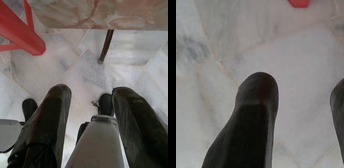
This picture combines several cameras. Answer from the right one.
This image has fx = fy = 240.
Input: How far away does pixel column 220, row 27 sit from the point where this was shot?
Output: roughly 27.5 inches
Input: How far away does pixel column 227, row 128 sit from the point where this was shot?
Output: roughly 2.7 inches
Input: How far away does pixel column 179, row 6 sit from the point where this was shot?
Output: roughly 28.7 inches
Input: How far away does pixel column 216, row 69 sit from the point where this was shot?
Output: roughly 27.6 inches
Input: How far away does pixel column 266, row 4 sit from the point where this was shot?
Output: roughly 26.3 inches
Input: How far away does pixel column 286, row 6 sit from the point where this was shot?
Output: roughly 25.8 inches
